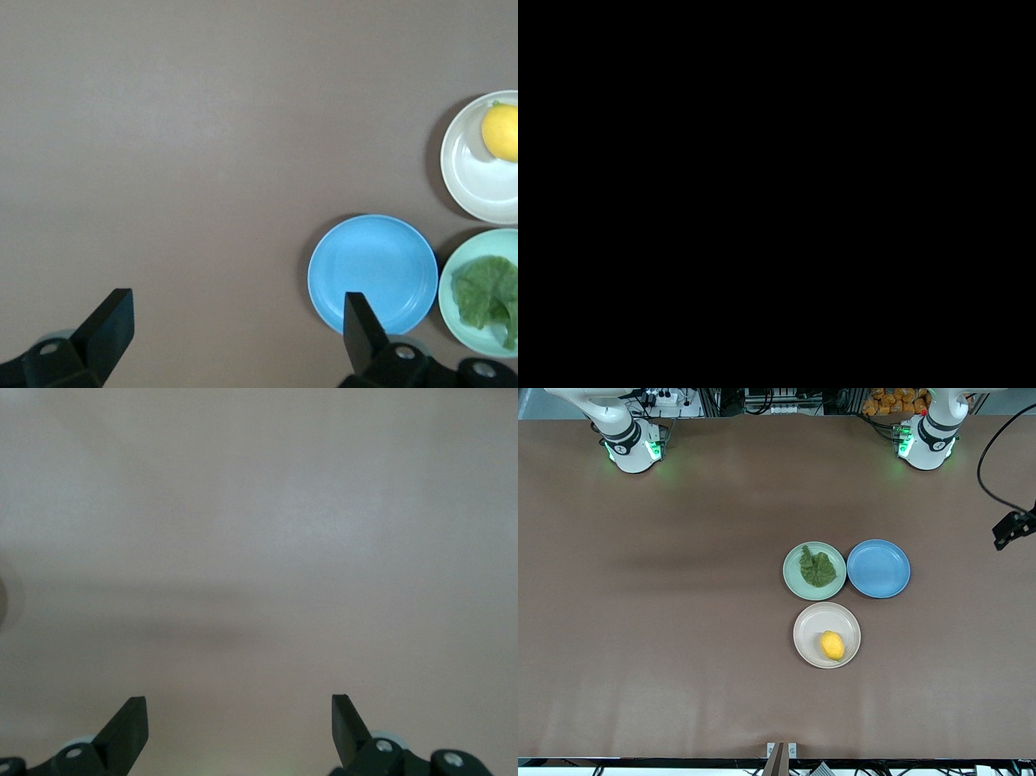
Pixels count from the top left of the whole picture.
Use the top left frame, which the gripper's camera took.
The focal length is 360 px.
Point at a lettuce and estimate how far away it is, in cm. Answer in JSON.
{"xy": [491, 291], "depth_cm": 55.4}
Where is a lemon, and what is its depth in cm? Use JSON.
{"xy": [509, 132], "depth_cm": 49.5}
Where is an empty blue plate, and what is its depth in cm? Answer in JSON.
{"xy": [372, 273], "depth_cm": 56.5}
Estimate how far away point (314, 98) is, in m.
0.559
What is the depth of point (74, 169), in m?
0.583
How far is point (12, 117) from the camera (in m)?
0.583
